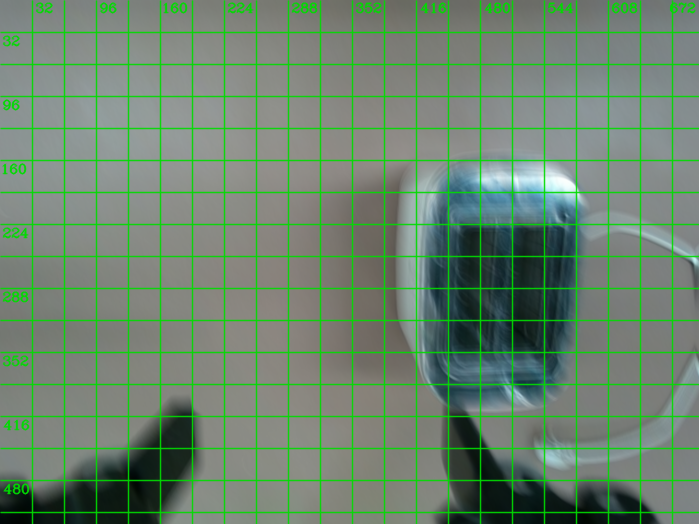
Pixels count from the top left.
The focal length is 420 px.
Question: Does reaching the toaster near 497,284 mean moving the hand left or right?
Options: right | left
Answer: right

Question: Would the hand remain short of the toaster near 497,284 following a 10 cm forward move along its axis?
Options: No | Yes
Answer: Yes

